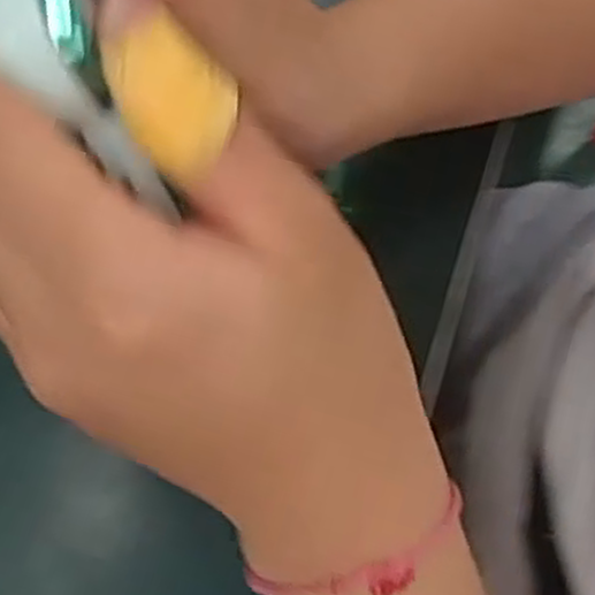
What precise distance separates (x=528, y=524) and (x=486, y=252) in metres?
0.152

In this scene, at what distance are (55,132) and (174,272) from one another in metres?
0.030

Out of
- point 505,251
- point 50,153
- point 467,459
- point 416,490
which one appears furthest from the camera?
point 505,251

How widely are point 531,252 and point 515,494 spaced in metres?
0.141

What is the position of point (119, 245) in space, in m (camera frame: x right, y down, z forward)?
(-0.030, -0.009, 0.147)

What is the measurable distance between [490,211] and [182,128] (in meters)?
0.375

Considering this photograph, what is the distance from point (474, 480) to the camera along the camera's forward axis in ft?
1.338

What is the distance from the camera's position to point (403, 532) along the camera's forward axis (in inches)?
7.33

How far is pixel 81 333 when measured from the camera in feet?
0.489

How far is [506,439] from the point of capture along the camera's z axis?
41.2cm

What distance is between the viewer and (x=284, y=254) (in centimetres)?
16.0

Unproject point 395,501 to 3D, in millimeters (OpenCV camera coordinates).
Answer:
(20, 41, 186)

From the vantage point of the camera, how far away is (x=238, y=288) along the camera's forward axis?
15.5 centimetres

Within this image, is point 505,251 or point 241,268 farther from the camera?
point 505,251

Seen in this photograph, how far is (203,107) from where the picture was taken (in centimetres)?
15.1

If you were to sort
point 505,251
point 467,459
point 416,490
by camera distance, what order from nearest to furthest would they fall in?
point 416,490 < point 467,459 < point 505,251

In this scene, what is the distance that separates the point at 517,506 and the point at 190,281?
0.950ft

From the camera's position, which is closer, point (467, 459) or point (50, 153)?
point (50, 153)

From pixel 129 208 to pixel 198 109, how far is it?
2.1 cm

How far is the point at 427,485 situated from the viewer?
19.3cm

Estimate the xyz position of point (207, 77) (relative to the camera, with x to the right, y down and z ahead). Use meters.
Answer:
(-0.015, -0.038, 0.152)

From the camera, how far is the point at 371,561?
185 millimetres
